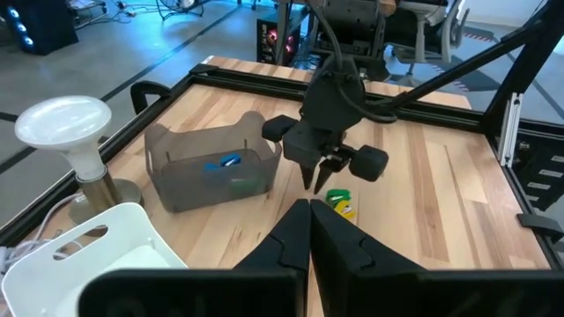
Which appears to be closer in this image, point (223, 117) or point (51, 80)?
point (223, 117)

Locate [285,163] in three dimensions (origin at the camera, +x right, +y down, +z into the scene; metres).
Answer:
(0.002, 0.004, 0.542)

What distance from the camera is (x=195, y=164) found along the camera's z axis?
1.701ft

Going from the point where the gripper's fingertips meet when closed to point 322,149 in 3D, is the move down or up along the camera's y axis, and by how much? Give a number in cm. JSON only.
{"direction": "up", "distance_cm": 3.4}

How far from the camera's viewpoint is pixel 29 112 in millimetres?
319

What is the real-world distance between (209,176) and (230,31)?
3.665 meters

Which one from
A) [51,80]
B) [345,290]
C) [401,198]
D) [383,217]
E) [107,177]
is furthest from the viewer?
[51,80]

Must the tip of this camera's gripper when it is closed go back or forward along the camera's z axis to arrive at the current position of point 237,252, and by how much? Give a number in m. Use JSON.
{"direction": "forward", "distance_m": 0.286}

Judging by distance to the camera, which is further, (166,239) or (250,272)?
(166,239)

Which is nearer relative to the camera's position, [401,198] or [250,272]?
[250,272]

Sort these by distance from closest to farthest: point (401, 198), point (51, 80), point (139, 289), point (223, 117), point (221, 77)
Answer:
1. point (139, 289)
2. point (401, 198)
3. point (223, 117)
4. point (221, 77)
5. point (51, 80)

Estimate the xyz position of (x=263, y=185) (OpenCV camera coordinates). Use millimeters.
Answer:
(-34, 39, 465)

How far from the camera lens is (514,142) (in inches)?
23.19

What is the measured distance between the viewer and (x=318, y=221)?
0.086 metres

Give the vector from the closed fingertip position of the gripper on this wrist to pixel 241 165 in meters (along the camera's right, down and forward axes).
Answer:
(-0.073, -0.012, 0.308)

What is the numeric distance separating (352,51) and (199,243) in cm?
32.1

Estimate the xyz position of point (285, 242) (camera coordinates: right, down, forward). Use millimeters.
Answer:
(0, 20, 70)

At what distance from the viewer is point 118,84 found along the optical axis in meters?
2.491

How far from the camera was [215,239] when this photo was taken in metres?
0.409

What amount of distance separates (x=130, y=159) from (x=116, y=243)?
0.207 metres

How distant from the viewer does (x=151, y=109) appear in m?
0.628

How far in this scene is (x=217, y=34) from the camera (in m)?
3.505

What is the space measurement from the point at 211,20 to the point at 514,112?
4054mm

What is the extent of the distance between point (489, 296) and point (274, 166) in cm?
41.1

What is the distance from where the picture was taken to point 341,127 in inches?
12.81

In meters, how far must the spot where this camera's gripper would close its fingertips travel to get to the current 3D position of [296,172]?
0.415

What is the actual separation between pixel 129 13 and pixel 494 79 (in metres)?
4.499
